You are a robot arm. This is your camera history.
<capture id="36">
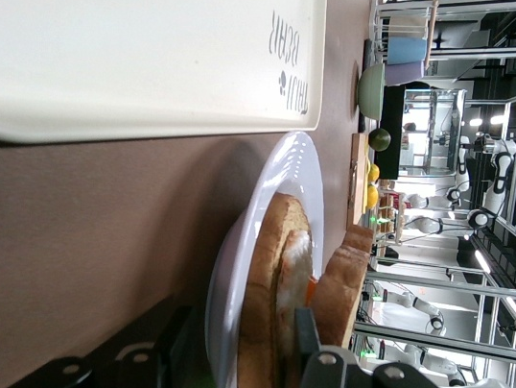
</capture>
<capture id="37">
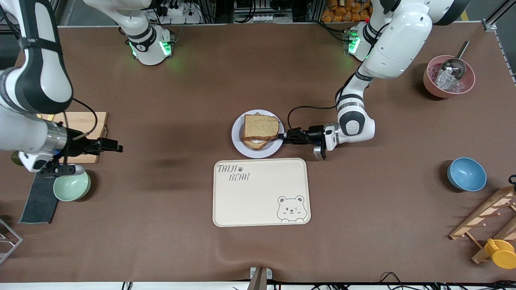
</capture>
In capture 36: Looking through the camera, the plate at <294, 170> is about 0.24 meters away.
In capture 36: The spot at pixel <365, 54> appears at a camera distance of 0.96 meters.
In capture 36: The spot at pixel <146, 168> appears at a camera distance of 0.14 meters.
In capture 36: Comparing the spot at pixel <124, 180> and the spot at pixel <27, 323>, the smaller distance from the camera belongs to the spot at pixel <27, 323>.
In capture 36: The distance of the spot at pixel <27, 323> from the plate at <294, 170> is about 0.18 meters.
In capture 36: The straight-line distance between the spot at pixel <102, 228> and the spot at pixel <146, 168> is 0.03 meters.
